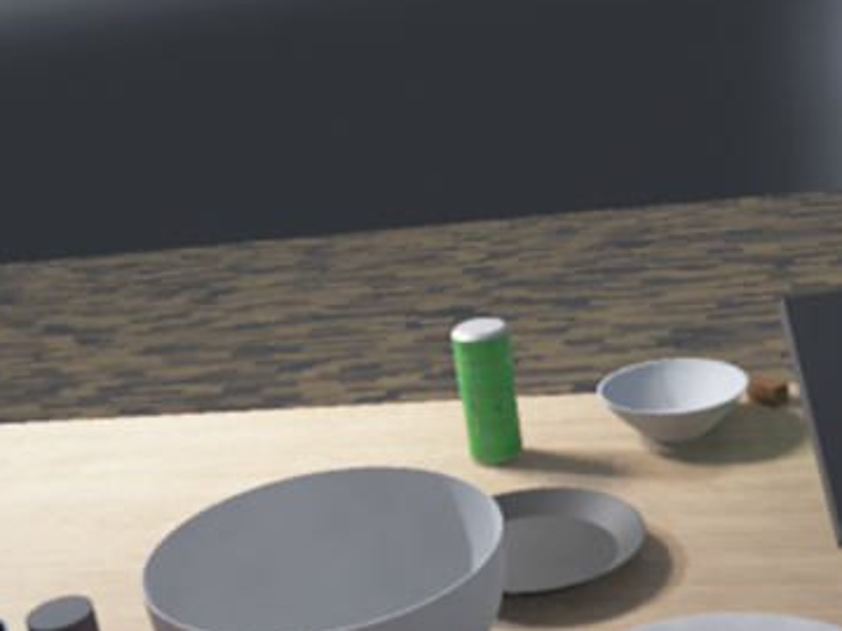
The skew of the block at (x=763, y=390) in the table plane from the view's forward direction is 29 degrees.
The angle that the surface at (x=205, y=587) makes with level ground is 70 degrees.
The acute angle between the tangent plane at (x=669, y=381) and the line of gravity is 40 degrees.
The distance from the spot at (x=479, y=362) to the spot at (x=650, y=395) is 202 mm.
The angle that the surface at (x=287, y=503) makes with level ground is 86 degrees.
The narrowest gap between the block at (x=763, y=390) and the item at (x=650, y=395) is 35 mm.
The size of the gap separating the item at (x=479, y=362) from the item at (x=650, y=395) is 77 mm.
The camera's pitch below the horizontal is 17 degrees.
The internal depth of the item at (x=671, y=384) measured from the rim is 39 mm.
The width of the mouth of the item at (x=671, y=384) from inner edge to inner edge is 136 mm.
